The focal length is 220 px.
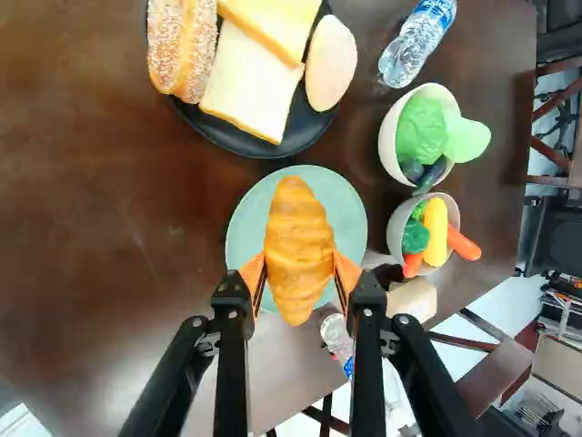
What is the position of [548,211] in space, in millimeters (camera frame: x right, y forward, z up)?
(2533, 2140, 146)

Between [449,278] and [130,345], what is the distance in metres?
0.72

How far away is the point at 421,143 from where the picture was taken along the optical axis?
334 millimetres

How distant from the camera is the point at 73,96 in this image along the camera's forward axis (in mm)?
231

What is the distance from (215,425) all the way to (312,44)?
1.251ft

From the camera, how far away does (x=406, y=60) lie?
33.7cm

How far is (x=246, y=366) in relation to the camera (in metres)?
0.10

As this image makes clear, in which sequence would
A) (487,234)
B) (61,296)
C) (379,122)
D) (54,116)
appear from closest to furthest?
(54,116) → (61,296) → (379,122) → (487,234)

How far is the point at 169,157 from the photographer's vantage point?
0.28m

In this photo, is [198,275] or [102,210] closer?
[102,210]

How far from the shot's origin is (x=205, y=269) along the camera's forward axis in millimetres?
330

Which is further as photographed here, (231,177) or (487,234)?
(487,234)

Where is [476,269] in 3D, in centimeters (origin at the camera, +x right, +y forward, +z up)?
(52.8, 64.5, -12.8)

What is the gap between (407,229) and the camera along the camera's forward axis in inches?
15.89

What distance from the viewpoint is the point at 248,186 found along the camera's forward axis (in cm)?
33.2

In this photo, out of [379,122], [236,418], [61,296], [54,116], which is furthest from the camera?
[379,122]

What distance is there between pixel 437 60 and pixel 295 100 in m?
0.33

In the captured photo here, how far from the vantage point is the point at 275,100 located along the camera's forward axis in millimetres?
297

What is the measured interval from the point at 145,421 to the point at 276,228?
0.393 ft

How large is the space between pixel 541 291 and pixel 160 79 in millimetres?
4490

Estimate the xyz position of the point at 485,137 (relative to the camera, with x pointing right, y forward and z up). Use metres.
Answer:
(0.301, 0.348, 0.143)

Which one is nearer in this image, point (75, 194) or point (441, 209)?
point (75, 194)

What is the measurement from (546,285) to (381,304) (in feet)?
14.37
